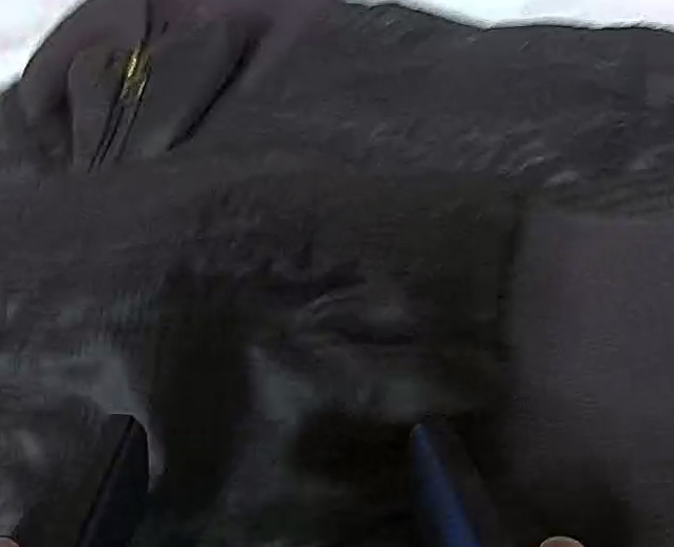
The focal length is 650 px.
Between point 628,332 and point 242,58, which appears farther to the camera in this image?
point 242,58

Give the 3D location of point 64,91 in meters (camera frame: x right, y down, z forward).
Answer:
(-0.122, -0.082, 0.265)

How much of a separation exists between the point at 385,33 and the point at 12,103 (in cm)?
18.1

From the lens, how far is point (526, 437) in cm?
12.8

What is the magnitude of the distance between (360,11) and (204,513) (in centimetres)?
19.1

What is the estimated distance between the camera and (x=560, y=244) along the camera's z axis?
0.482ft

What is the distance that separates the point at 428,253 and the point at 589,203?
45mm

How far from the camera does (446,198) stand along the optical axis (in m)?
0.166

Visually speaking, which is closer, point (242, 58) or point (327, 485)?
point (327, 485)

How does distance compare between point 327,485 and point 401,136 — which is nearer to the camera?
point 327,485

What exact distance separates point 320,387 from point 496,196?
0.218 feet

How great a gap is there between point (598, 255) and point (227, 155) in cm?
12.0

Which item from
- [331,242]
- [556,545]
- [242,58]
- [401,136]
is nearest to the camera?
[556,545]

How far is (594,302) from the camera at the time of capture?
0.137 meters

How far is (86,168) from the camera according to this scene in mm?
229

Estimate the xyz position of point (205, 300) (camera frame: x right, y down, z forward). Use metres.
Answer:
(-0.032, 0.007, 0.155)

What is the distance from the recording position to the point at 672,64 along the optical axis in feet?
0.573

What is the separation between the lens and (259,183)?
178mm

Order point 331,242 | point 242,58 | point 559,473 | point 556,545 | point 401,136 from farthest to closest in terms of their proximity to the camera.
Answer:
point 242,58 > point 401,136 > point 331,242 > point 559,473 > point 556,545

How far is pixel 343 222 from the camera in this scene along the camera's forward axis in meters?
0.166

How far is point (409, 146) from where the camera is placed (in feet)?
0.624

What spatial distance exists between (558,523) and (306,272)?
3.29 inches

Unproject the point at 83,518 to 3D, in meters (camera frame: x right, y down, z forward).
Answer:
(-0.035, 0.035, 0.082)
